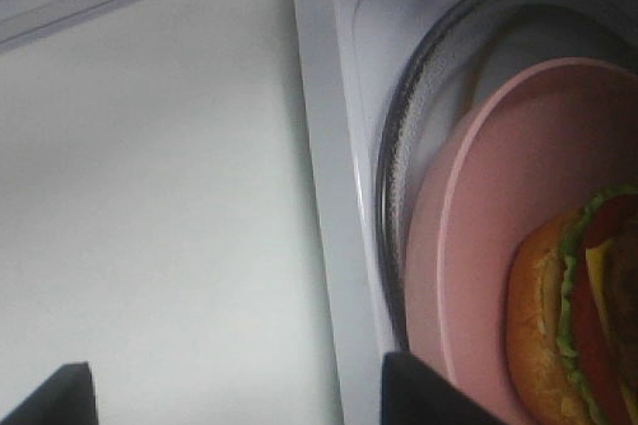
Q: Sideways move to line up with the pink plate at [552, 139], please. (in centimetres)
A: 15.6 cm right
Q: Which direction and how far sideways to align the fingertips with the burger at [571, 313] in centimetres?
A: 13.5 cm right
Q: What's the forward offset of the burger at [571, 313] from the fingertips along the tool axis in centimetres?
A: About 11.9 cm
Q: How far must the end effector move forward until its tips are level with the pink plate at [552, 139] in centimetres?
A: About 19.6 cm
